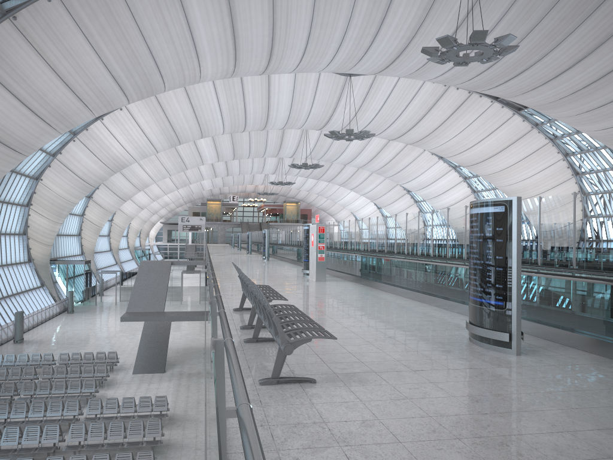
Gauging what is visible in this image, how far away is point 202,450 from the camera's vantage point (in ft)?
51.8

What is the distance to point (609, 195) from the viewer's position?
27.4 ft

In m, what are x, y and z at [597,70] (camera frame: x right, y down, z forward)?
(16.60, -9.09, 30.26)

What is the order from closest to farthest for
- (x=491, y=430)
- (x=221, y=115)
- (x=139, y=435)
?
(x=491, y=430) → (x=139, y=435) → (x=221, y=115)

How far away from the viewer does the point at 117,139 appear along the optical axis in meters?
42.1

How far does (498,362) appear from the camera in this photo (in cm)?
590

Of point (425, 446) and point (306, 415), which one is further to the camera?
point (306, 415)

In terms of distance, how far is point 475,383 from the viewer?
16.5ft

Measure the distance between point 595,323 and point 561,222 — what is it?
11.1 ft

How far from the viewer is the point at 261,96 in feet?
141

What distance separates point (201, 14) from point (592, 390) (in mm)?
24091

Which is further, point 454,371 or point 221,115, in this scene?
point 221,115

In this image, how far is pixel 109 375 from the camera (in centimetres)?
2428

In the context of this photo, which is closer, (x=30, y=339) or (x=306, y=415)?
(x=306, y=415)

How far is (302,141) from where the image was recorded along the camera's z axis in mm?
63377

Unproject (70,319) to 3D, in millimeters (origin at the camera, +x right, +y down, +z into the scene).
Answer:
(-17977, 6812, 40410)

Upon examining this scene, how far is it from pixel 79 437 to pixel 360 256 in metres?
10.0

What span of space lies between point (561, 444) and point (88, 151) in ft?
142

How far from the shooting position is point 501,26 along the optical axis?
2782 centimetres

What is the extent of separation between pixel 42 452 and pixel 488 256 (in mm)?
13698

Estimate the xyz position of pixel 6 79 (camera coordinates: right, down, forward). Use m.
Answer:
(-13.22, -6.64, 23.42)

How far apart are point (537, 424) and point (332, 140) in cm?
6061

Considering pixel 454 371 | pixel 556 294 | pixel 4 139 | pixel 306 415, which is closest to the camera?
pixel 306 415
